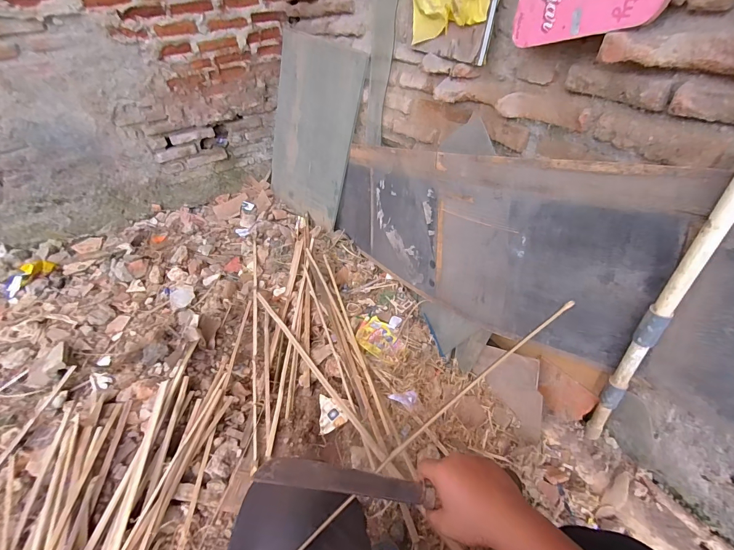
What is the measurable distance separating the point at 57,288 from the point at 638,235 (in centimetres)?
195.5

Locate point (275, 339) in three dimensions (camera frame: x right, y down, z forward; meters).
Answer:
(-0.304, 0.214, 1.149)

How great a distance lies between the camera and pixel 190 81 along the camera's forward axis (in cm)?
164.1

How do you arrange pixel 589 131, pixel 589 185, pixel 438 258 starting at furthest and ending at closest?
pixel 438 258 > pixel 589 131 > pixel 589 185

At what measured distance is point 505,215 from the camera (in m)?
0.745

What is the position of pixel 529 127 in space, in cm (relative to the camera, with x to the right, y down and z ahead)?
(37.7, -34.2, 79.9)

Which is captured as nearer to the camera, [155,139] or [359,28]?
[359,28]

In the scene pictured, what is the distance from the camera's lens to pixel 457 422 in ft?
2.901

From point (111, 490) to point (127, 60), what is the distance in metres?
1.658

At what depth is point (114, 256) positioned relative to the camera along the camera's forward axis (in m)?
1.517

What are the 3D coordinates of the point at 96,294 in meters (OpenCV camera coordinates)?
(-1.082, 0.078, 1.384)

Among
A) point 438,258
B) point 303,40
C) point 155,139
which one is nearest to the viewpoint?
point 438,258

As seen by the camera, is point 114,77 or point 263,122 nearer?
point 114,77

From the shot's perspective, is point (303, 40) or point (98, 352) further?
point (303, 40)

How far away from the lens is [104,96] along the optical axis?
1528 millimetres

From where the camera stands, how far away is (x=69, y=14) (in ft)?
4.488

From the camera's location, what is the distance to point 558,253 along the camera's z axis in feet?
2.257

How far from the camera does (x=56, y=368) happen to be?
1073 millimetres

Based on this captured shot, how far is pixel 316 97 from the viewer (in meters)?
1.495

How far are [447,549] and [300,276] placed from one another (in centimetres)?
98.1

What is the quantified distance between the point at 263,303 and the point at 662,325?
112.4cm

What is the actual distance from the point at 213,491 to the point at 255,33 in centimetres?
188.3

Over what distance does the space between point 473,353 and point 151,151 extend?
1759mm
